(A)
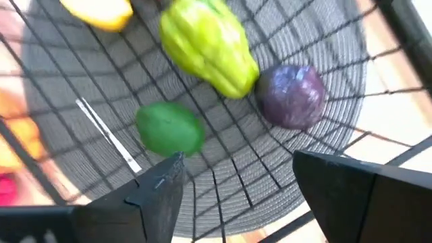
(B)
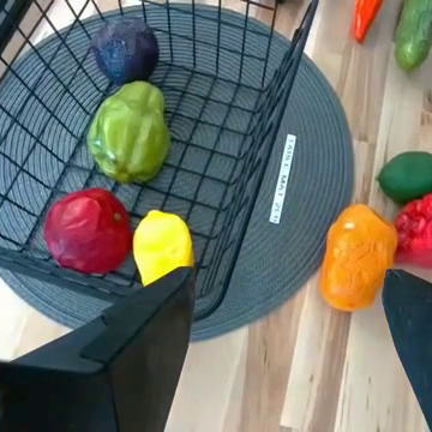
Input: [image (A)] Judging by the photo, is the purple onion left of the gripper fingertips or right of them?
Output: right
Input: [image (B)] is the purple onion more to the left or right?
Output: left
